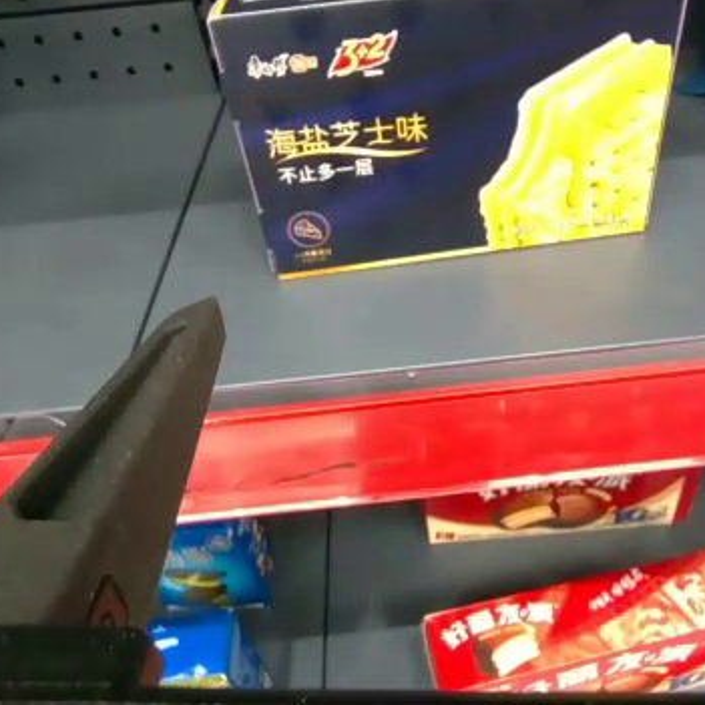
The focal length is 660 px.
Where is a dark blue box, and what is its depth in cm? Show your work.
Pixel: (446, 121)
Edges: (238, 130), (663, 130)
Size in the image = 663 - 238 = 425 px
True size ≈ 17.1 cm
Depth = focal length × true size / size in the image = 660 × 17.1 / 425 = 26.6 cm
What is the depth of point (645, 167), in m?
0.279
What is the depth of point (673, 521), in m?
0.638
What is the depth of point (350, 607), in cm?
59.6
